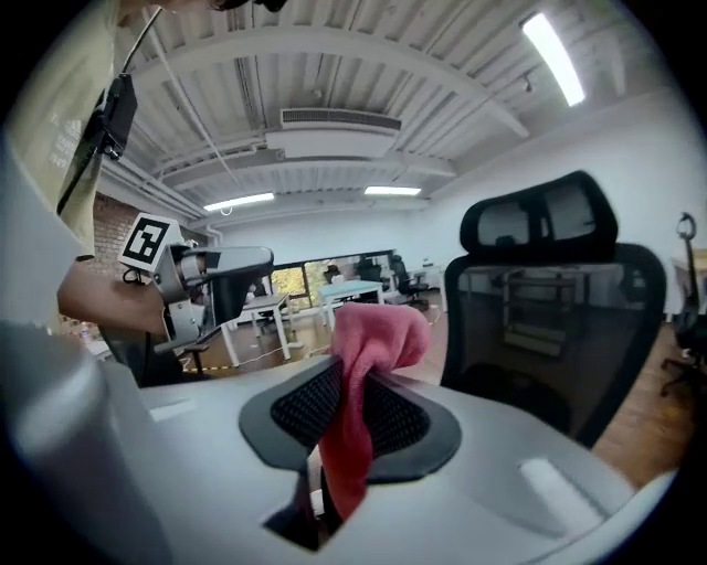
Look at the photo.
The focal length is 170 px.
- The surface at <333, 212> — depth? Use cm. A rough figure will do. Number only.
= 407
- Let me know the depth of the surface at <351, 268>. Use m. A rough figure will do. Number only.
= 4.46
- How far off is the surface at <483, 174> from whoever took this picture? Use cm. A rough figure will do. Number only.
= 235
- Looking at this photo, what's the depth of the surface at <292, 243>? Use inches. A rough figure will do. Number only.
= 152
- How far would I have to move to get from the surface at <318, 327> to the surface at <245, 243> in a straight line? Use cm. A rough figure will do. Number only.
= 267
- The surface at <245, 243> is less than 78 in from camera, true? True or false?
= false
